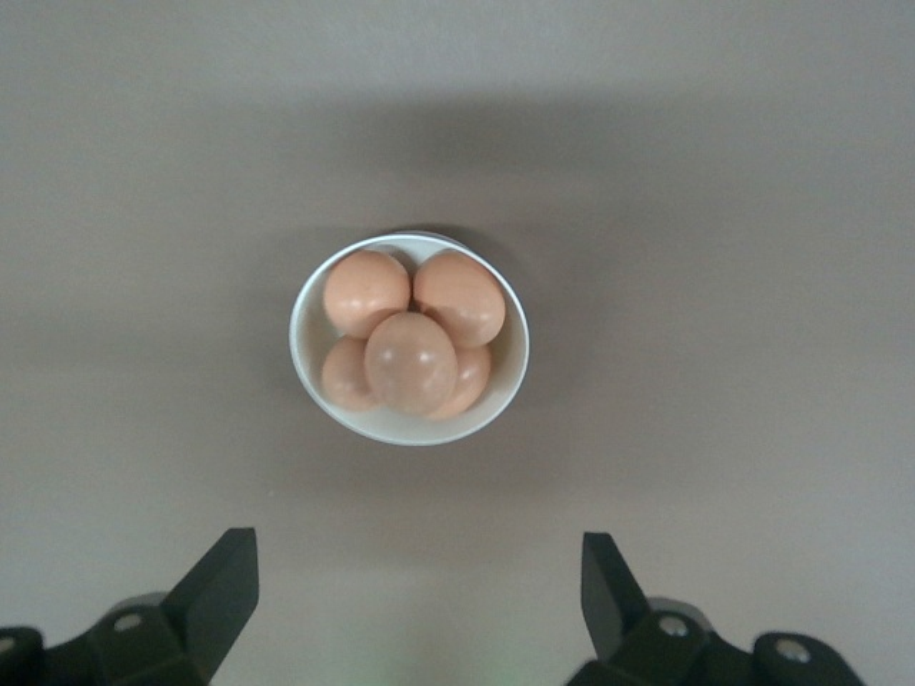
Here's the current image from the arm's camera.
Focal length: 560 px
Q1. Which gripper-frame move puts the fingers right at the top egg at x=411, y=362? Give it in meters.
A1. Left by 0.011 m; up by 0.041 m; forward by 0.095 m.

